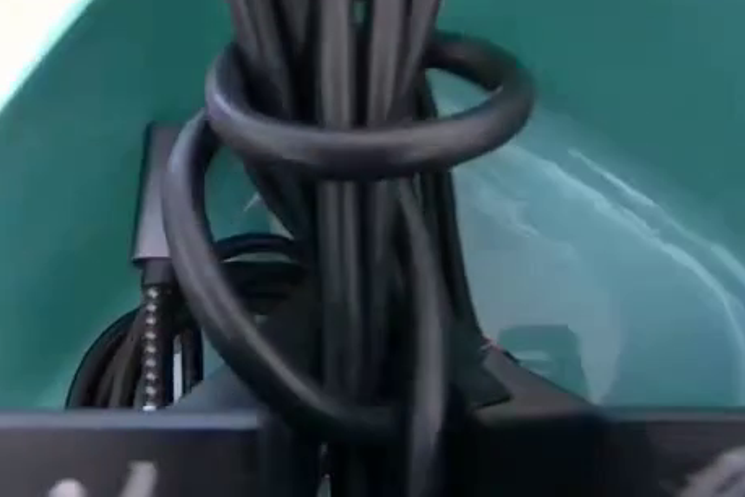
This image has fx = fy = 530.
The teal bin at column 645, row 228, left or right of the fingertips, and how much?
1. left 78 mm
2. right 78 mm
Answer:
2. right 78 mm
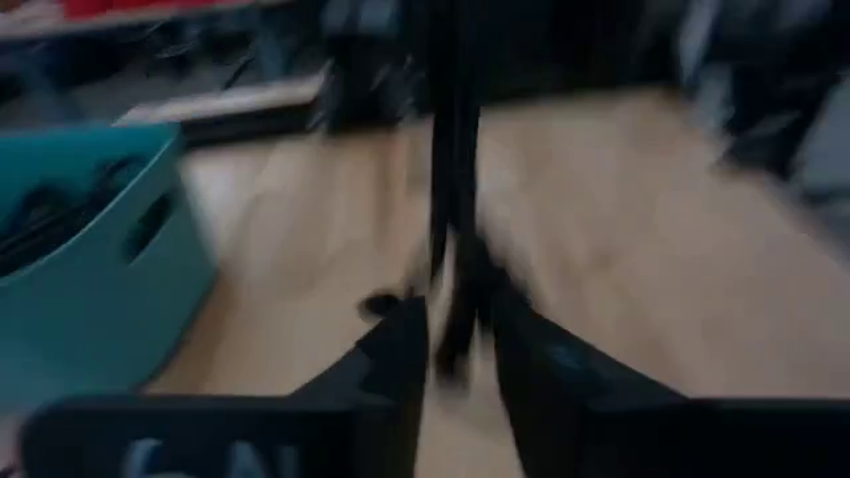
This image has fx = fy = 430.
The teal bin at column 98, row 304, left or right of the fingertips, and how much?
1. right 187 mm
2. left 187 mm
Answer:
2. left 187 mm
